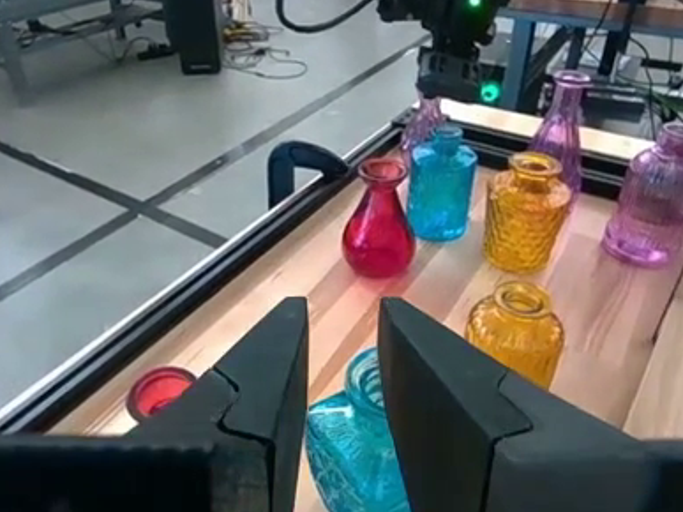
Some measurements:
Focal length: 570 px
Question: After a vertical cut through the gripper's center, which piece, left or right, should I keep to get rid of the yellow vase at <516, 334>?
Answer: Left.

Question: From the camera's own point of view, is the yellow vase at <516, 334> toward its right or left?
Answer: Right.

